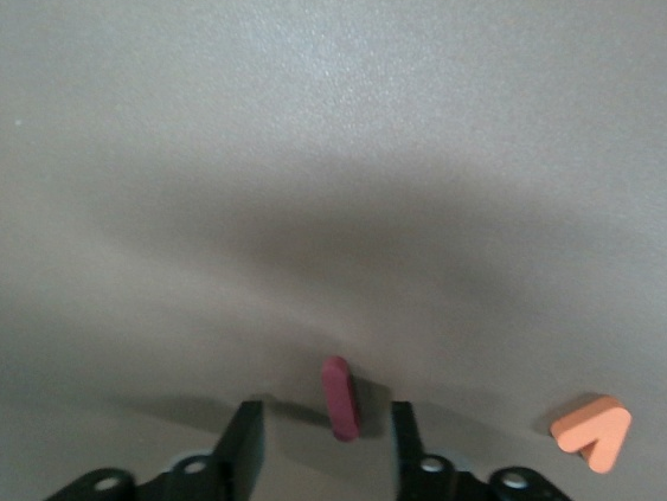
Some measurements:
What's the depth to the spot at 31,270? 6.1 inches
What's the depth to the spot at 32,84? 5.6 inches
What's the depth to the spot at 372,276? 5.9 inches
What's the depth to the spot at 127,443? 6.6 inches
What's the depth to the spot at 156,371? 6.3 inches
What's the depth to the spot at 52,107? 5.6 inches
